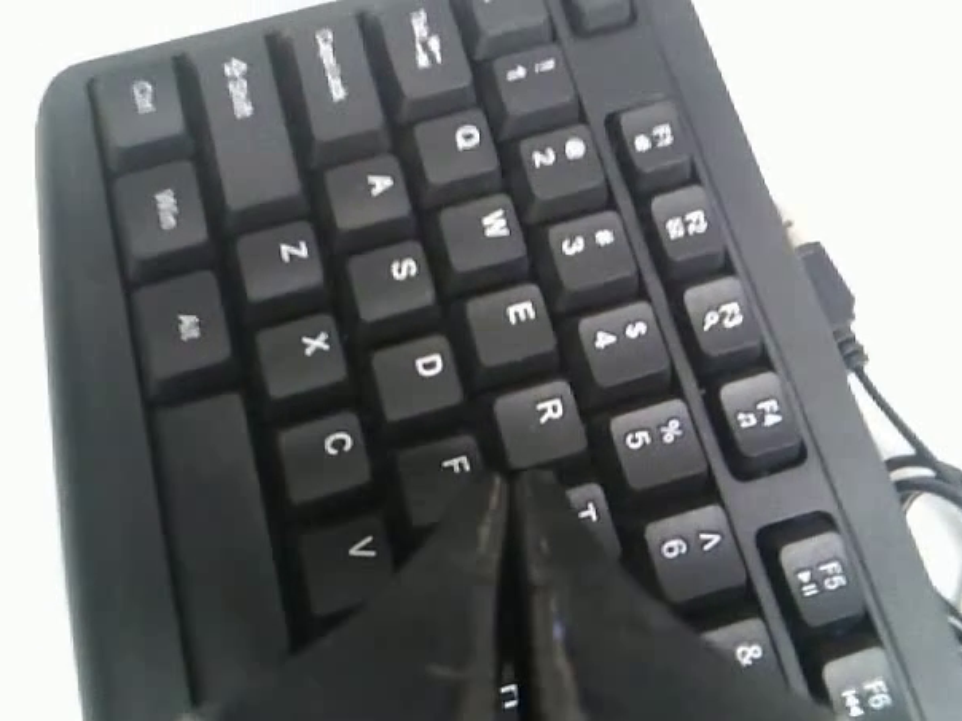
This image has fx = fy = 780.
<question>Does reaching the keyboard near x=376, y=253 mean moving the hand left or right?</question>
<answer>left</answer>
